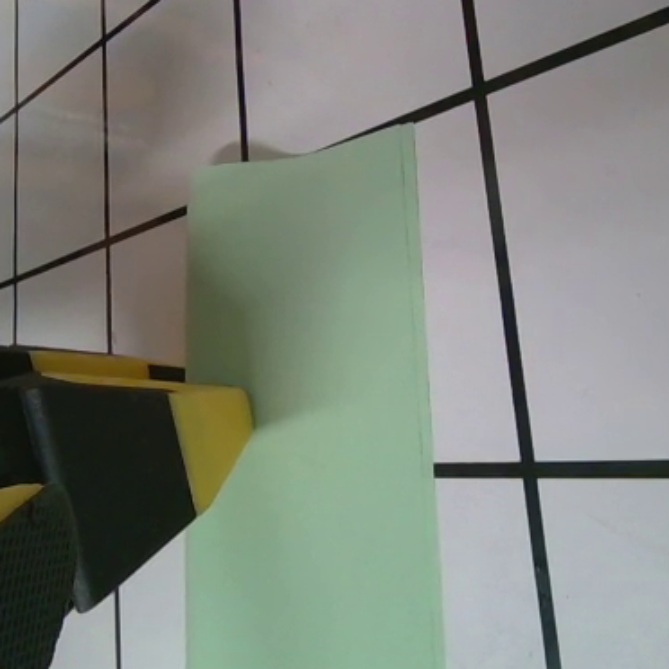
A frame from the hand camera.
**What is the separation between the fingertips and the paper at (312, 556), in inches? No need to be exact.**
6 in

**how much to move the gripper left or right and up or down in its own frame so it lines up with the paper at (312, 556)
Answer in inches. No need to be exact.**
1 in left, then 4 in down

